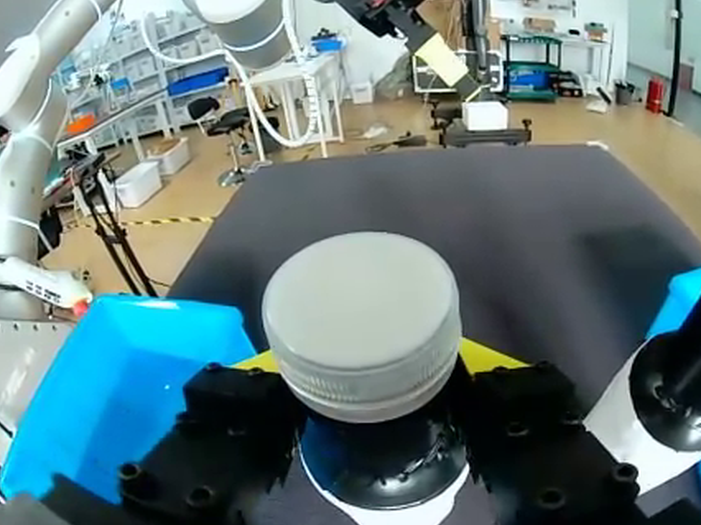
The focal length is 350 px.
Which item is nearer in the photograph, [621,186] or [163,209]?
[621,186]

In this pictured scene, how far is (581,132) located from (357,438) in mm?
3148

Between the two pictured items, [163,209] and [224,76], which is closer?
[163,209]

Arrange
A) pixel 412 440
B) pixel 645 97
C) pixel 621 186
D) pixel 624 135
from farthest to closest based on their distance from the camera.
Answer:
pixel 645 97 > pixel 624 135 > pixel 621 186 > pixel 412 440

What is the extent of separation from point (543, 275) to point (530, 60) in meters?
4.02

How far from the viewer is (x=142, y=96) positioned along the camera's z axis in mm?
2641

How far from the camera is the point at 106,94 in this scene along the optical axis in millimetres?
2393

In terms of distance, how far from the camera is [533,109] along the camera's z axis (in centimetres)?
285.1

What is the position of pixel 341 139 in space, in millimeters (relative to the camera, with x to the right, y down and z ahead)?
(-88, -1011, 2746)

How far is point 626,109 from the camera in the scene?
2631 mm

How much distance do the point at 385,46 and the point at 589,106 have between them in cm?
238.7

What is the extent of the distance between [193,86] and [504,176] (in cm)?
414.3

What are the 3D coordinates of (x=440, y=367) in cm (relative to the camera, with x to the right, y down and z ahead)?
(1.9, 2.4, 7.4)

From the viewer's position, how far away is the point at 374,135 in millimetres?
2738

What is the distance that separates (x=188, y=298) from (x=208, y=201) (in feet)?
6.72

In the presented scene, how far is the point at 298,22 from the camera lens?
10.773ft

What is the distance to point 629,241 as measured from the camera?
1.052 ft

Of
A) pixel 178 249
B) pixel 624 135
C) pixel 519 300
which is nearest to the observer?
pixel 519 300

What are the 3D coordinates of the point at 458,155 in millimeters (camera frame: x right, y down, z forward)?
(182, -181, 552)

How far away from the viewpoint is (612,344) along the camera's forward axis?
0.23 meters

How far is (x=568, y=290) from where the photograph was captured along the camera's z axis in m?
0.29

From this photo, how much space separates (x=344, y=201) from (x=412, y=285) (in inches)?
16.43

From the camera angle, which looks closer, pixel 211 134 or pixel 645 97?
pixel 211 134
